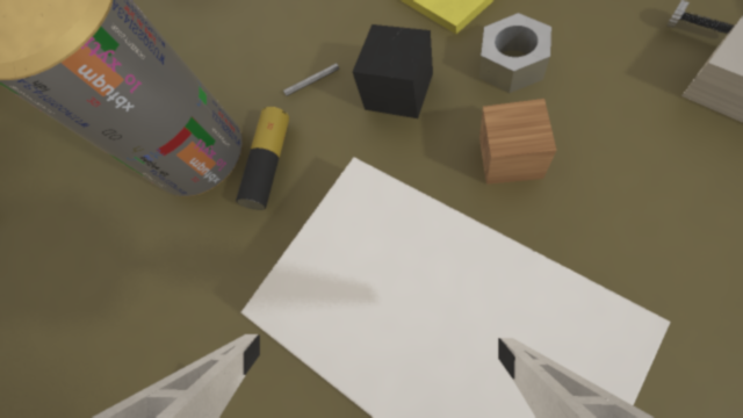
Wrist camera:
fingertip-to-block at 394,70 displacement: right: 9 millimetres, then up: 118 millimetres, then forward: 103 millimetres
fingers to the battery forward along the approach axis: 116 millimetres
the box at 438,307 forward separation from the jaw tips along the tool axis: 53 millimetres
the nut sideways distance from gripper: right: 88 millimetres
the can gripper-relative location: left: 115 millimetres, then up: 95 millimetres, then forward: 50 millimetres
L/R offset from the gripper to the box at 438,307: right: 27 millimetres
